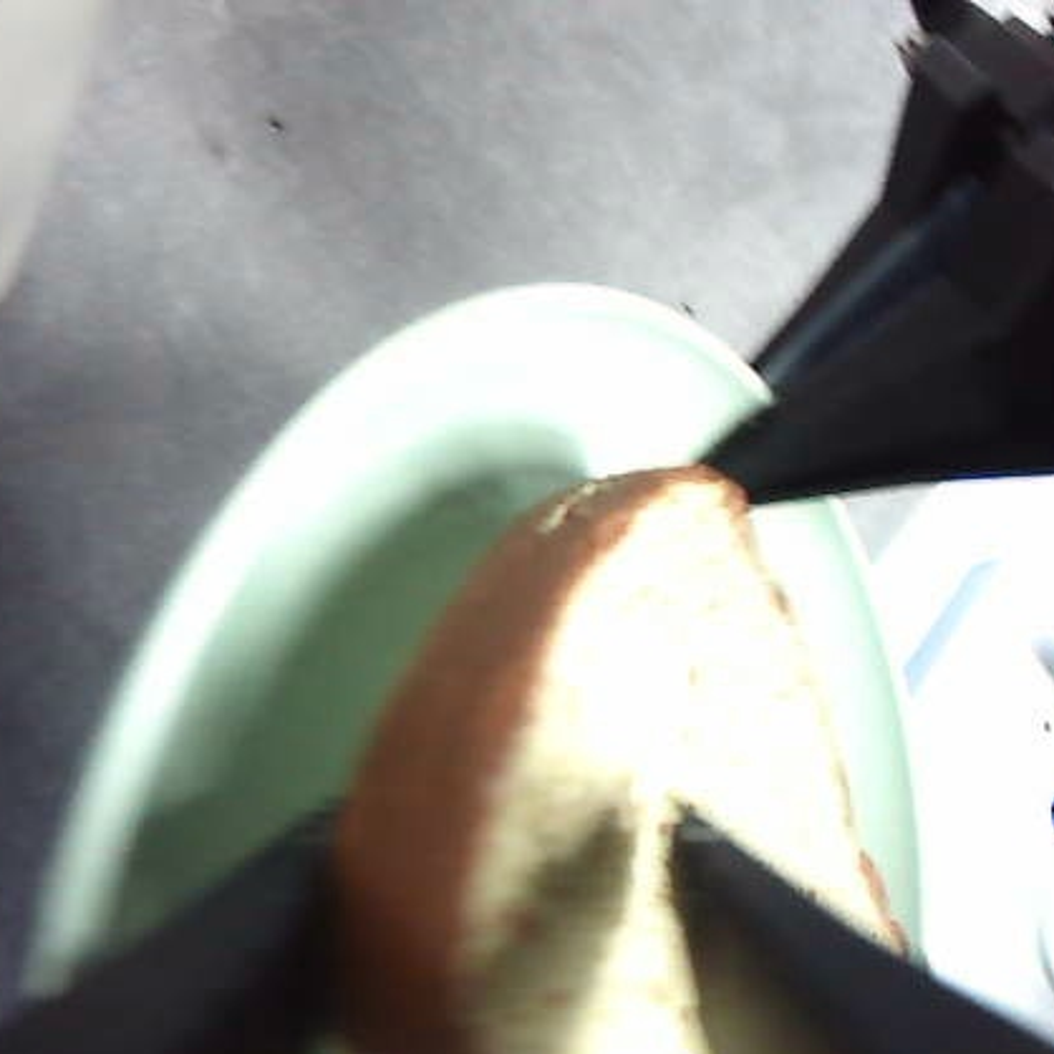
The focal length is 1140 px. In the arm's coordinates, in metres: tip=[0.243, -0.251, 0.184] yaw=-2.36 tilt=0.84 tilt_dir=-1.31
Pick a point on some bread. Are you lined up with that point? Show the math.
Bread: pixel (613, 707)
Spot straight below the gripper: (504, 838)
Gap right in the picture ≈ 0.002 m
Gap up in the picture ≈ 0.012 m
Picture right, in the arm's axes = (cos(yaw), sin(yaw)) = (cos(-2.36), sin(-2.36)) = (-0.710, -0.704)
Picture up, in the arm's axes = (-sin(yaw), cos(yaw)) = (0.704, -0.710)
Move = gap right × picture right + gap up × picture up = 0.002 × (-0.710, -0.704) + 0.012 × (0.704, -0.710) = (0.007, -0.010) m
New position = tip + move = (0.243, -0.251) + (0.007, -0.010) = (0.250, -0.261) m
Length of the move = √(0.007² + (-0.010)²) = 0.012 m
Lined up (within 0.02 m)? 0.012 < 0.02, so yes
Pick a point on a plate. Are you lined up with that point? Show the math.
Plate: pixel (311, 555)
Spot straight below the gripper: (504, 838)
Gap right in the picture ≈ -0.022 m
Gap up in the picture ≈ 0.036 m
Picture right, in the arm's axes = (cos(yaw), sin(yaw)) = (cos(-2.36), sin(-2.36)) = (-0.710, -0.704)
Picture up, in the arm's axes = (-sin(yaw), cos(yaw)) = (0.704, -0.710)
Move = gap right × picture right + gap up × picture up = -0.022 × (-0.710, -0.704) + 0.036 × (0.704, -0.710) = (0.041, -0.010) m
New position = tip + move = (0.243, -0.251) + (0.041, -0.010) = (0.284, -0.261) m
Length of the move = √(0.041² + (-0.010)²) = 0.042 m
Lined up (within 0.02 m)? 0.042 ≥ 0.02, so no
